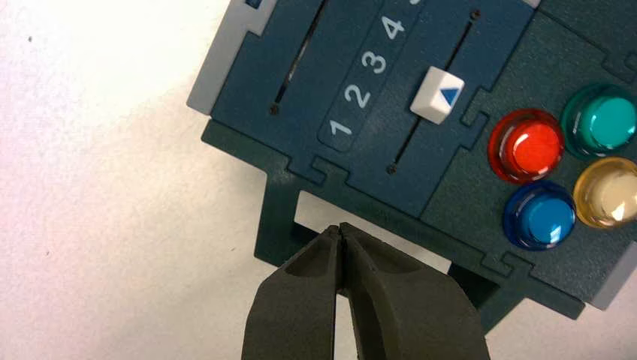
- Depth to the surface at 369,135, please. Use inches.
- Roughly 5.5 in
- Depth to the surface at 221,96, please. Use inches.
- Roughly 5.2 in
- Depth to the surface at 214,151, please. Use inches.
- Roughly 8.6 in
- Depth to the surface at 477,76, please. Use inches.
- Roughly 5.4 in
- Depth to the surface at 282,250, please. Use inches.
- Roughly 5.8 in
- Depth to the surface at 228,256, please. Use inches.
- Roughly 9.2 in
